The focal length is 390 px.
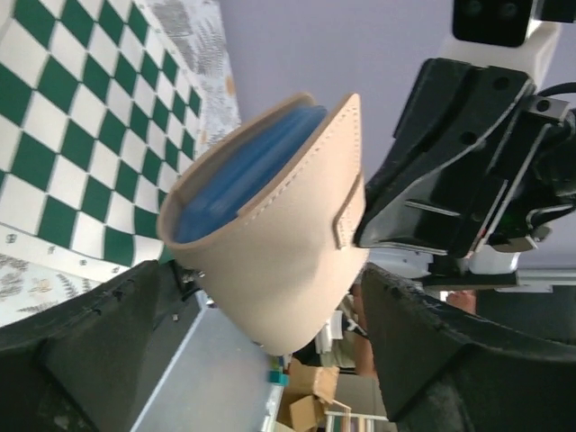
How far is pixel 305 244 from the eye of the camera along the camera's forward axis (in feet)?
0.461

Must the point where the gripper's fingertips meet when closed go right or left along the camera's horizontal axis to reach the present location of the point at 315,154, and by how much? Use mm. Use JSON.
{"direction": "right", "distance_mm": 20}

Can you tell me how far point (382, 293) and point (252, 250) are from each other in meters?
0.042

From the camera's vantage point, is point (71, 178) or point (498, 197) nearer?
point (498, 197)

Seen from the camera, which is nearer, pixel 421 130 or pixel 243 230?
pixel 243 230

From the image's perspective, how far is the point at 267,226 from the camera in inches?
4.75

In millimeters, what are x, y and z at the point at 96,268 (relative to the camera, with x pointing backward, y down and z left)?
(-347, 49, 178)

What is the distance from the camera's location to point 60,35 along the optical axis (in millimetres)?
323

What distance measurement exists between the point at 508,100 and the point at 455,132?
0.029 meters

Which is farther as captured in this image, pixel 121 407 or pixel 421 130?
pixel 421 130

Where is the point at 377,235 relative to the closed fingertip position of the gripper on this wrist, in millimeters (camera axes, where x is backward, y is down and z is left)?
(-39, -11, -54)

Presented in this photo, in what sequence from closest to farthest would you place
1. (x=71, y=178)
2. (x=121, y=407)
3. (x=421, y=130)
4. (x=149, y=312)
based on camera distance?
(x=121, y=407)
(x=149, y=312)
(x=421, y=130)
(x=71, y=178)

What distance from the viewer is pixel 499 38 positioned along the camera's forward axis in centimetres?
22.4

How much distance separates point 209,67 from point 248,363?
1.785ft

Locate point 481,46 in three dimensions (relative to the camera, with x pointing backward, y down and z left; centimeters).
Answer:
(-23.1, -9.8, -11.1)

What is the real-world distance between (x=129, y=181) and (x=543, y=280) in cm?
81.9

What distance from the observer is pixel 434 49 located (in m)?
0.703

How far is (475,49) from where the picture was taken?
23.2 centimetres

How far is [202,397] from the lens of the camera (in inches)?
21.37

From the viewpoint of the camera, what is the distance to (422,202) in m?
0.207

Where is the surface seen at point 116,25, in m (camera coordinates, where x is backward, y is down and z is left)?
(-0.399, -0.202, 0.182)

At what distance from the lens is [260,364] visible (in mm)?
814

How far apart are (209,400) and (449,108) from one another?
530 millimetres

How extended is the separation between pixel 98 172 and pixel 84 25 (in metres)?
0.138

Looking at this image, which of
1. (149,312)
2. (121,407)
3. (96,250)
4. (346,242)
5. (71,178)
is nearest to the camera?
(121,407)

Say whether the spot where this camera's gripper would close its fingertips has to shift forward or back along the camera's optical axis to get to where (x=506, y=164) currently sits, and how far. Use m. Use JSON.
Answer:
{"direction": "forward", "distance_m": 0.068}

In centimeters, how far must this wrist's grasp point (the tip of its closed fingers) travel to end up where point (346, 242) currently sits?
4.3
